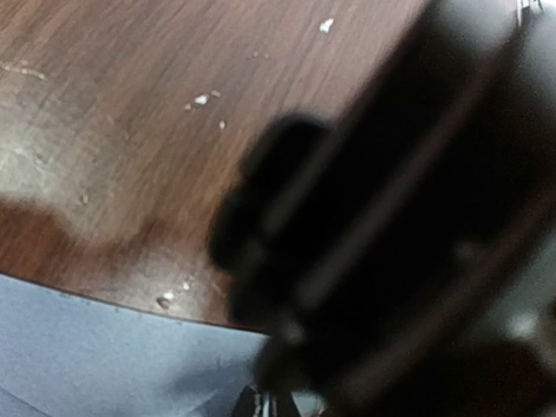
How far does the surface at (64, 383) lie from the point of view of this shot? I need it in cm. Tell me briefly.

It's roughly 7.0cm from the lens.

Which of the surface at (399, 11) and the surface at (129, 49) is at the greater distance from the camera? Tell me briefly.

The surface at (399, 11) is further away.

the depth at the surface at (157, 135)? I need it in cm. Tell me briefly.

The surface at (157, 135) sits about 8.9cm away.

